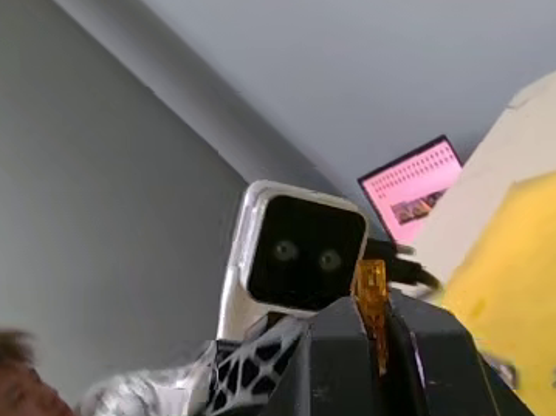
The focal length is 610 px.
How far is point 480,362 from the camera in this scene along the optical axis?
70mm

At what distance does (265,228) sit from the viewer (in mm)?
206

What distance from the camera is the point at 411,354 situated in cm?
7.2

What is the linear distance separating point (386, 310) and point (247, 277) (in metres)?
0.121

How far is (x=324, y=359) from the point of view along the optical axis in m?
0.071

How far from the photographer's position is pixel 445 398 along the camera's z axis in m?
0.064

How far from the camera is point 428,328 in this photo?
0.249 feet

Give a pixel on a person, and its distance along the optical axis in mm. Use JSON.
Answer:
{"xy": [2, 413], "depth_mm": 871}

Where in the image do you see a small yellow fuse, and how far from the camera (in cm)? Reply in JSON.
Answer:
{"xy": [372, 296], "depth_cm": 9.3}

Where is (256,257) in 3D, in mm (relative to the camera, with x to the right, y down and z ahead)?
(-7, 17, 206)

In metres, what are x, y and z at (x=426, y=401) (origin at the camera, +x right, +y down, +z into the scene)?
(0.016, 0.021, 0.064)

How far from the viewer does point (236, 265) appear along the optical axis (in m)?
0.214

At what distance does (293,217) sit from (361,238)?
0.026 metres

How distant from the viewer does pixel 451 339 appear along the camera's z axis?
73mm
